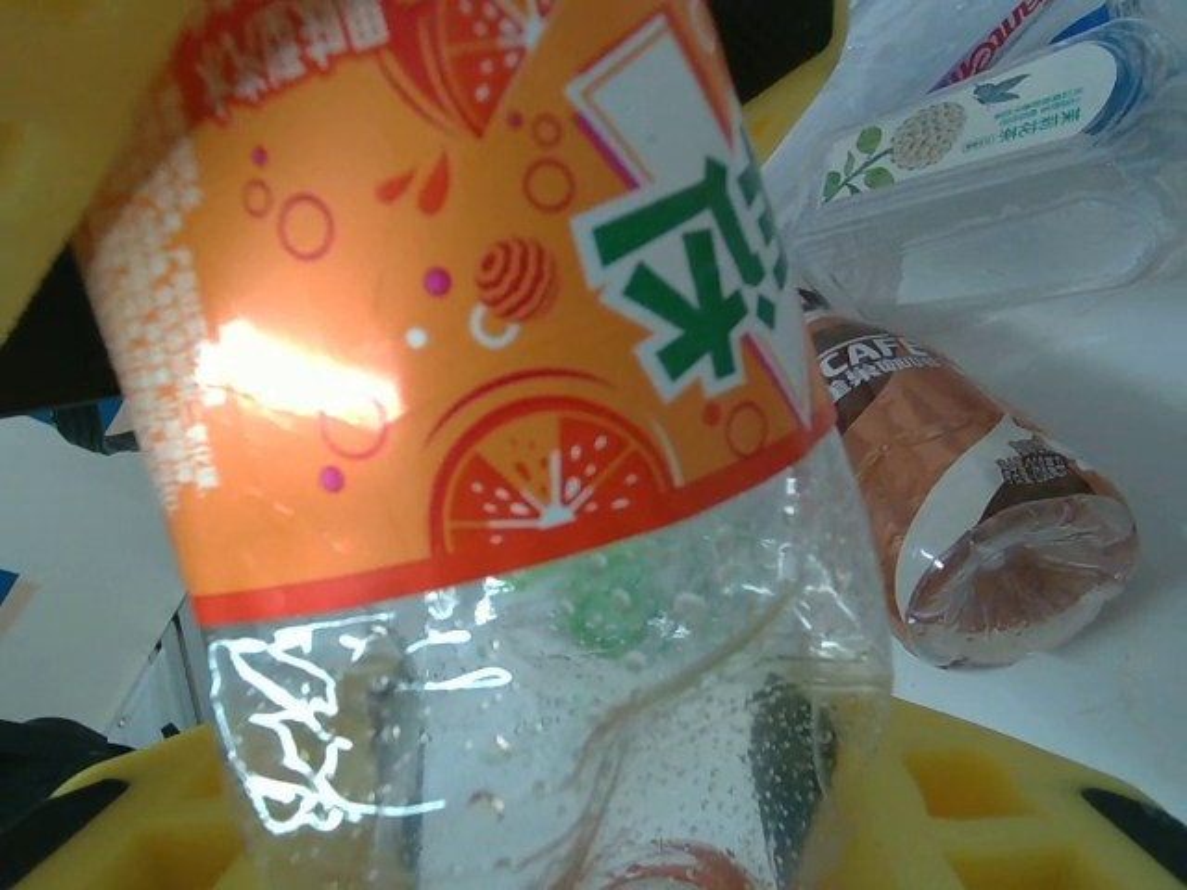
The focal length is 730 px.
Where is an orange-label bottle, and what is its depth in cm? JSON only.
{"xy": [447, 305], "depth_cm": 4.8}
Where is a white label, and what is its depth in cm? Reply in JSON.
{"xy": [1048, 101], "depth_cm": 18.4}
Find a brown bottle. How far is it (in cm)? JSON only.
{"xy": [1008, 542], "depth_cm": 14.8}
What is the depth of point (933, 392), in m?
0.171
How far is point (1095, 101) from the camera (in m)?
0.176
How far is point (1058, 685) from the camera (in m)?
0.180
